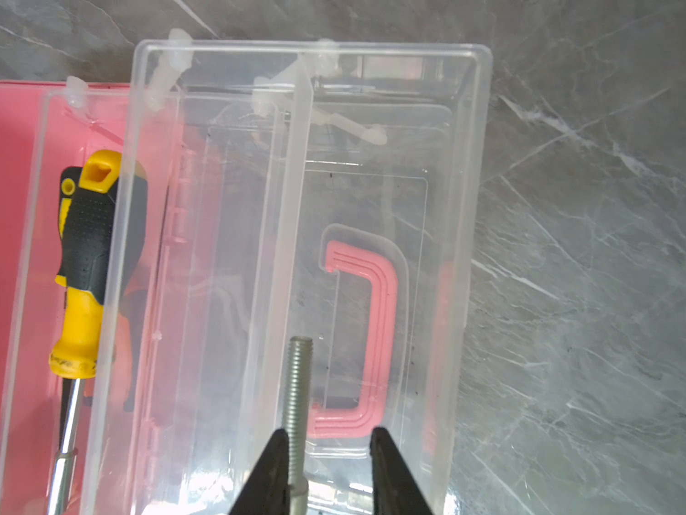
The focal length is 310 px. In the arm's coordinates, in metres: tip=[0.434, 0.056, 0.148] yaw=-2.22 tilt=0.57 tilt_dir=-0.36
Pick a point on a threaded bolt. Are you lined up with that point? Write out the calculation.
Threaded bolt: at (295, 412)
Spot straight below the gripper: (355, 360)
Error right in the image ≈ -0.011 m
Error up in the image ≈ 0.005 m, after correcting for the viewing angle (in raw pixels, the point is below the landing spot)
Image right, in the arm's axes = (cos(yaw), sin(yaw)) = (cos(-2.22), sin(-2.22)) = (-0.605, -0.797)
Image up, in the arm's axes = (-sin(yaw), cos(yaw)) = (0.797, -0.605)
Move = error right × image right + error up × image up = -0.011 × (-0.605, -0.797) + 0.005 × (0.797, -0.605) = (0.011, 0.006) m
Target = tip + move = (0.434, 0.056) + (0.011, 0.006) = (0.445, 0.062) m
Length of the move = √(0.011² + 0.006²) = 0.013 m
Lined up (within 0.02 m)? 0.013 < 0.02, so yes
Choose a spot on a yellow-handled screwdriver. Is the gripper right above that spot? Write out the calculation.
Yellow-handled screwdriver: at (88, 185)
Spot straight below the gripper: (355, 360)
Error right in the image ≈ -0.119 m
Error up in the image ≈ 0.093 m
Image right, in the arm's axes = (cos(yaw), sin(yaw)) = (cos(-2.22), sin(-2.22)) = (-0.605, -0.797)
Image up, in the arm's axes = (-sin(yaw), cos(yaw)) = (0.797, -0.605)
Move = error right × image right + error up × image up = -0.119 × (-0.605, -0.797) + 0.093 × (0.797, -0.605) = (0.146, 0.039) m
Target = tip + move = (0.434, 0.056) + (0.146, 0.039) = (0.580, 0.095) m
Length of the move = √(0.146² + 0.039²) = 0.151 m
Lined up (within 0.02 m)? 0.151 ≥ 0.02, so no
